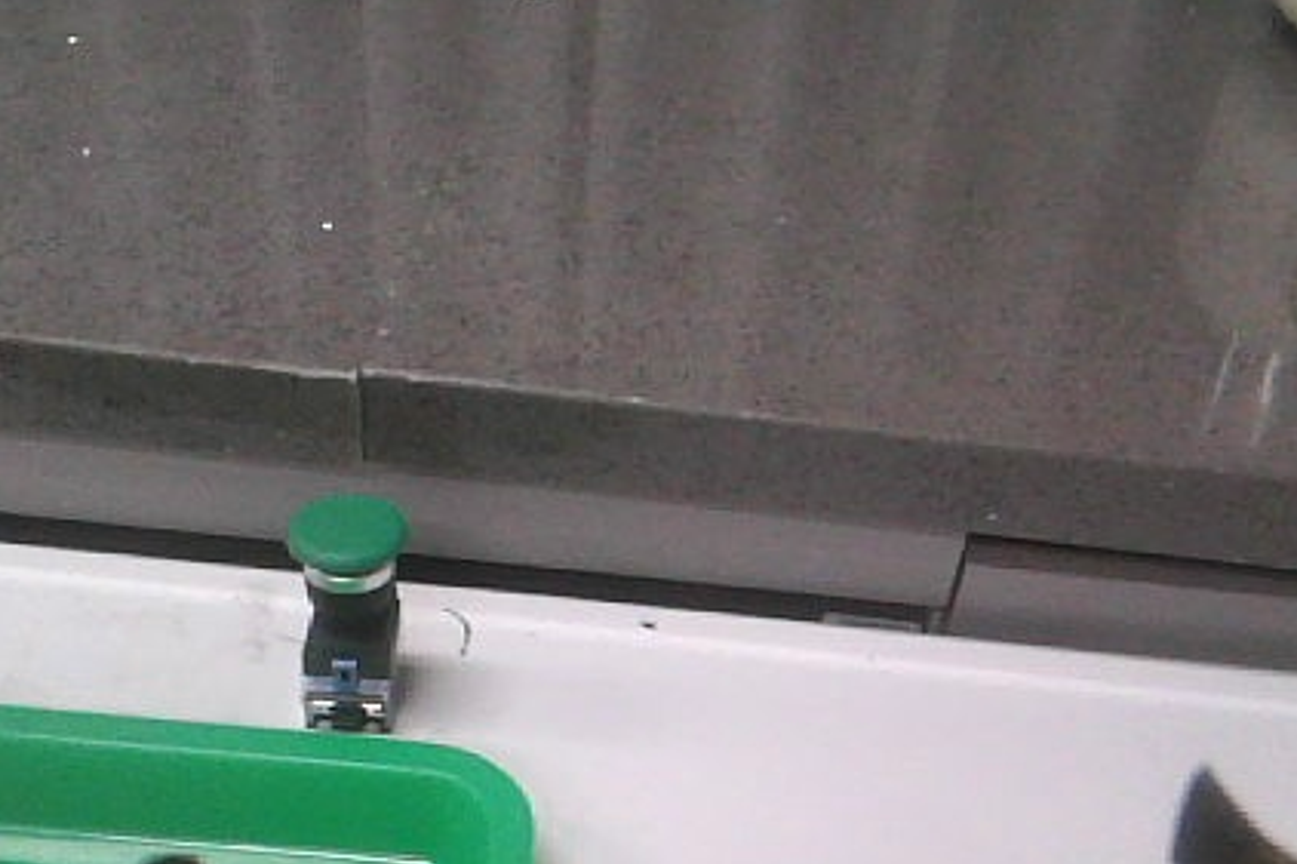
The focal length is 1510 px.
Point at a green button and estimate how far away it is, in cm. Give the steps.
Position in the image: (336, 536)
Endpoints: (290, 536), (407, 536)
Apparent size = 407 - 290 = 117 px
True size ≈ 3.6 cm
Depth = focal length * true size / apparent size = 1510 * 3.6 / 117 = 46.5 cm
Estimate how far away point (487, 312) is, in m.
0.568
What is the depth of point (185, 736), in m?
0.463
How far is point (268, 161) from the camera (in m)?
0.660
